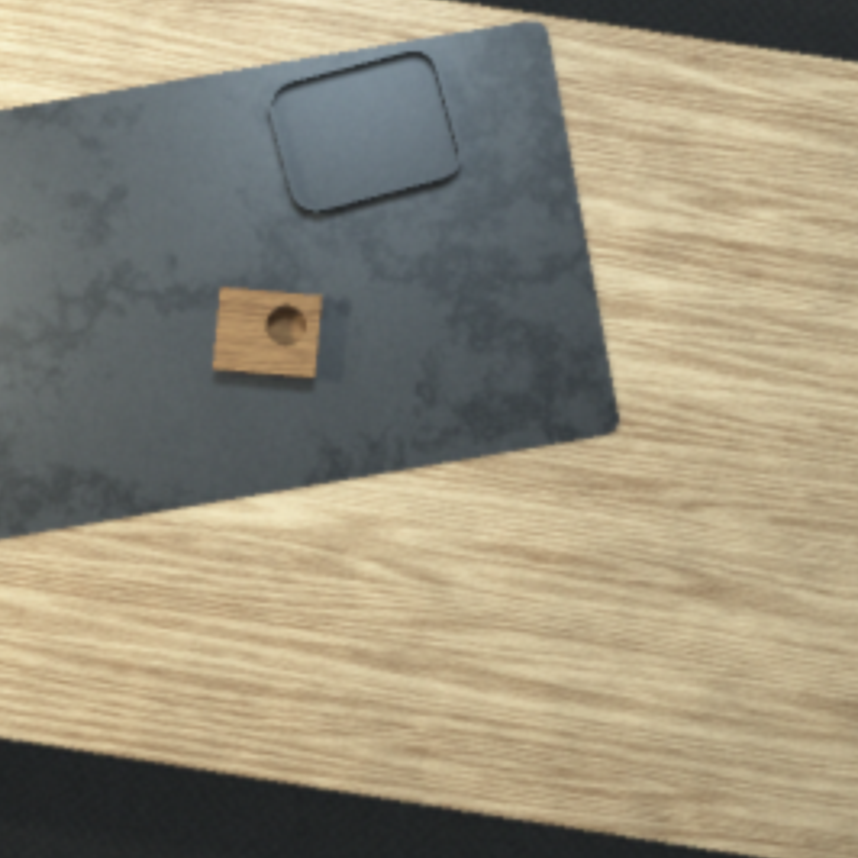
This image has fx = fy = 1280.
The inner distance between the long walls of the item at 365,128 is 101 mm.
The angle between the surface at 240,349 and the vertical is 90 deg.
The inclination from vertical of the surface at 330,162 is 90 deg.
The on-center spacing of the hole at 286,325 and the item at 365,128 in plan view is 169 mm.
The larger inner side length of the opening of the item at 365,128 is 132 mm.
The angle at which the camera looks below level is 85 deg.
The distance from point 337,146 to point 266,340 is 166 mm.
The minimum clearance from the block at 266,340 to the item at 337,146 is 67 mm.
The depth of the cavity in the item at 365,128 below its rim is 11 mm.
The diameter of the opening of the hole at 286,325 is 32 mm.
